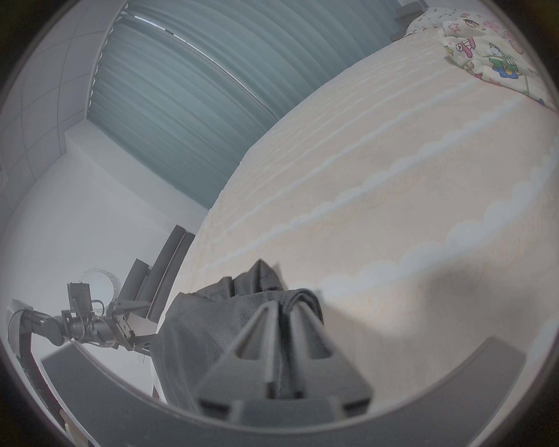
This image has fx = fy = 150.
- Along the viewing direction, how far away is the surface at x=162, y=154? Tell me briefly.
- The surface at x=162, y=154 appears at a camera distance of 1533 millimeters.
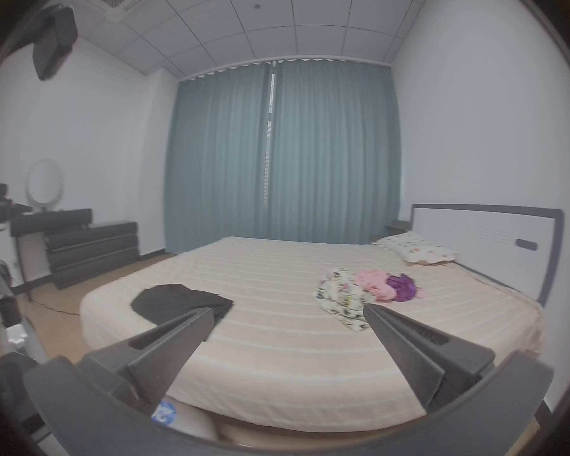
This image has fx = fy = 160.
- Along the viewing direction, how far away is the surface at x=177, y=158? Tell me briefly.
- The surface at x=177, y=158 appears at a camera distance of 2099 millimeters.
